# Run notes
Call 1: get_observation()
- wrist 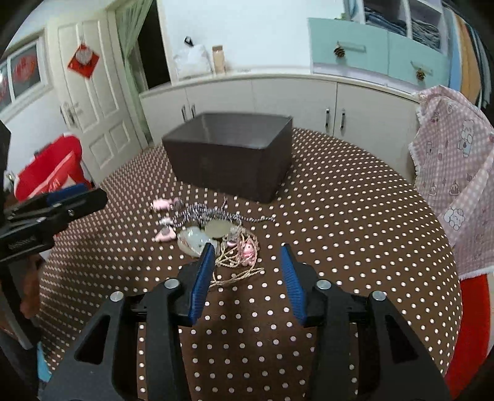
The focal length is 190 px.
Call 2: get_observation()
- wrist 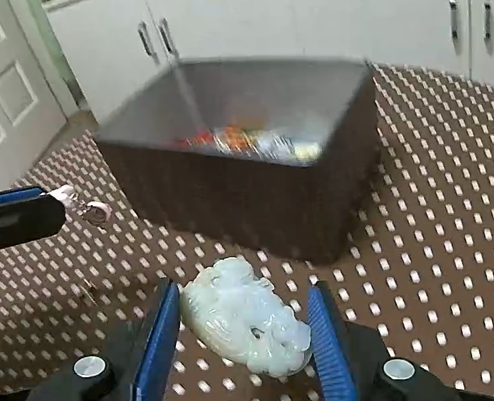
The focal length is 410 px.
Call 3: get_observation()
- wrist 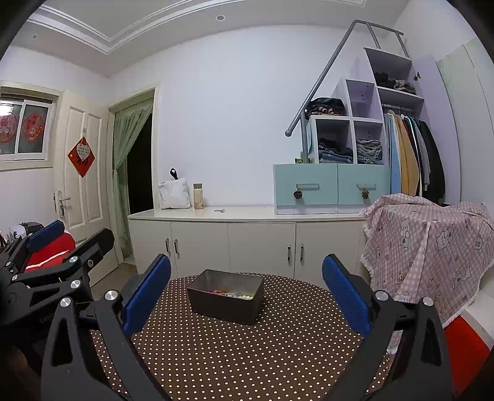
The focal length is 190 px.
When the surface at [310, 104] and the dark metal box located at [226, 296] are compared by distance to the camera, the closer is the dark metal box located at [226, 296].
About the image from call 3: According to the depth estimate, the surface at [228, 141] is 143.6 centimeters from the camera.
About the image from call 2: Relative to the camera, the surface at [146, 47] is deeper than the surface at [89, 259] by 76.3 centimeters.
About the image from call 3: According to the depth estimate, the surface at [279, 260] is 99.6 centimeters from the camera.
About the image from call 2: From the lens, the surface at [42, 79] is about 198.5 centimeters away.
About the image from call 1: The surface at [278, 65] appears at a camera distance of 98.2 centimeters.
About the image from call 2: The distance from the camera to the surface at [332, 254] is 19.6 centimeters.
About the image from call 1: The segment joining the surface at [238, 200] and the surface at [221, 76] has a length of 81.0 centimeters.
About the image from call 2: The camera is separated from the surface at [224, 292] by 11.9 centimeters.
